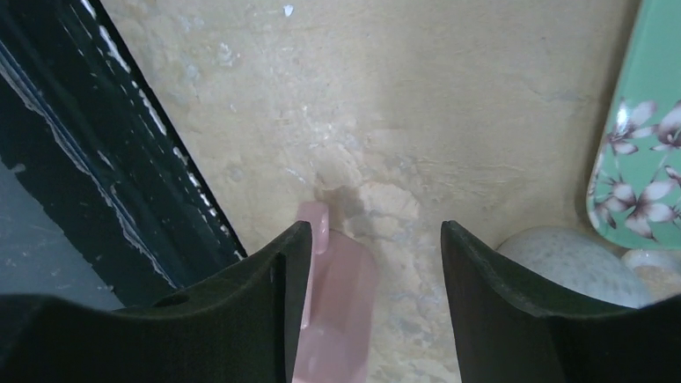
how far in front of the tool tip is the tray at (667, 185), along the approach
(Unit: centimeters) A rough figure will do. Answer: Approx. 7cm.
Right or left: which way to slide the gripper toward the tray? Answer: Right.
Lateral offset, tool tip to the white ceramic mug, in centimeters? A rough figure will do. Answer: 11cm to the right.
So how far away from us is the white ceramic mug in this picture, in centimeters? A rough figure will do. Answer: Approx. 22cm.
